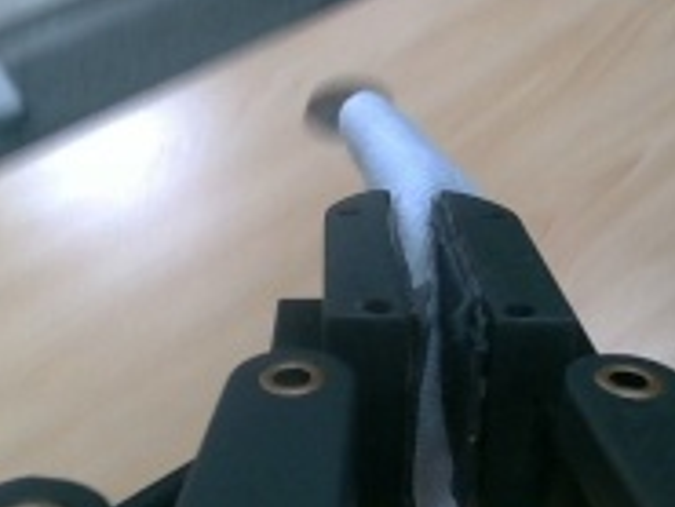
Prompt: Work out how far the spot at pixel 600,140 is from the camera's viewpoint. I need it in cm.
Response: It's 45.8 centimeters away.

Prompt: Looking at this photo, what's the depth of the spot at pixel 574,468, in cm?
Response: About 7.2 centimeters from the camera.

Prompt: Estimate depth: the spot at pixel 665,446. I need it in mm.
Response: It's roughly 65 millimeters from the lens.

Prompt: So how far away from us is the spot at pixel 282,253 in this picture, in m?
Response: 0.416 meters from the camera.

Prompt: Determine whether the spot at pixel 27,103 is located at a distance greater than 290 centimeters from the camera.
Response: no

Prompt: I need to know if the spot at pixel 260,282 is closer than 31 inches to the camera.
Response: yes

